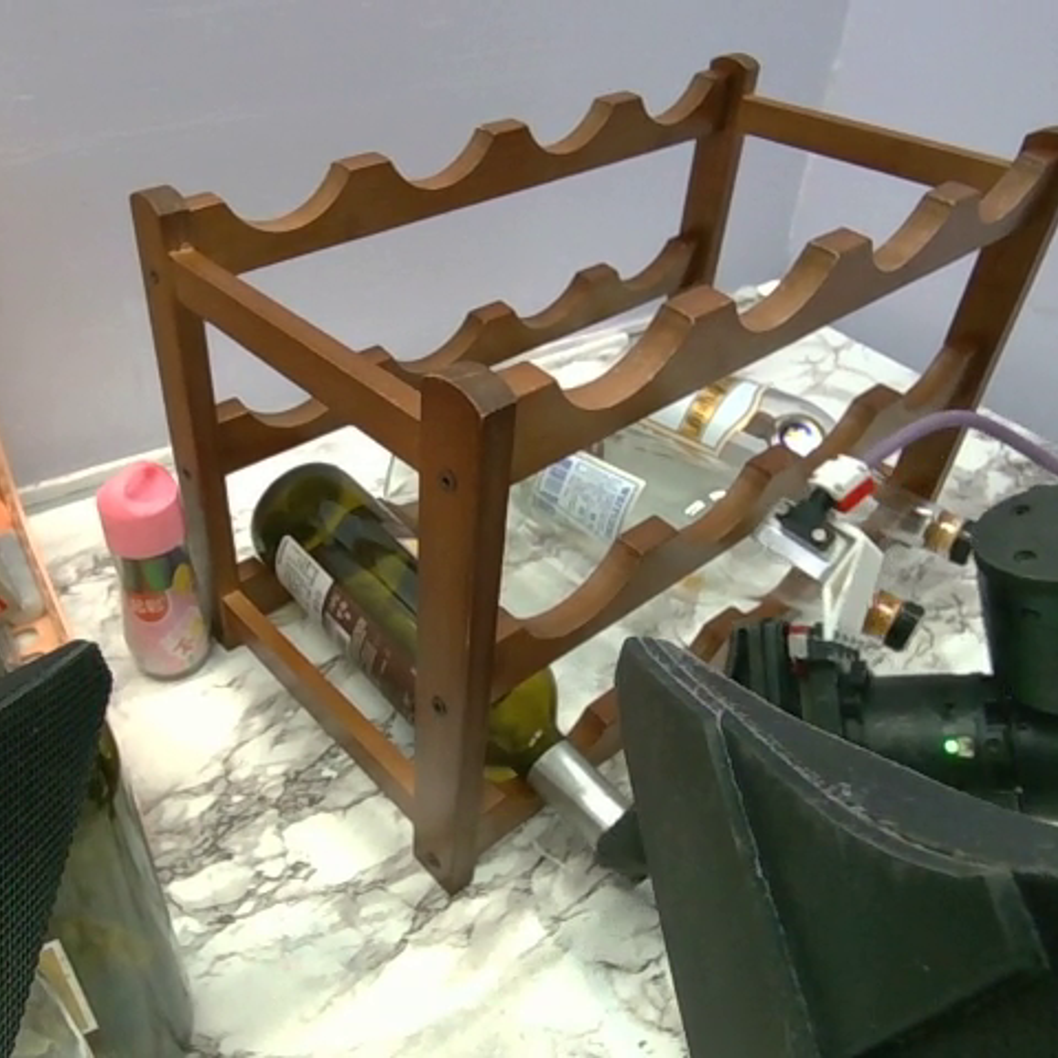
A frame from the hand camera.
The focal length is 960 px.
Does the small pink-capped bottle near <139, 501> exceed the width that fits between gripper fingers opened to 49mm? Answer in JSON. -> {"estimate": false}
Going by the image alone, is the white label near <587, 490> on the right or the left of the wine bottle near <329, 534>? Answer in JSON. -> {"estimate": "right"}
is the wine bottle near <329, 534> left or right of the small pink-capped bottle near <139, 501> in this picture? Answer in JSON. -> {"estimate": "right"}
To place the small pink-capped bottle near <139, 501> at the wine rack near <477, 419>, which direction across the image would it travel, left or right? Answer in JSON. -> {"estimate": "right"}
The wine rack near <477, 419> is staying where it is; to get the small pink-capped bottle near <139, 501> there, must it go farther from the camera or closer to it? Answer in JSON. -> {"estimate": "closer"}
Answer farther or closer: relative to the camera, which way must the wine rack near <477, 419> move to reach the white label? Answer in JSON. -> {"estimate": "farther"}
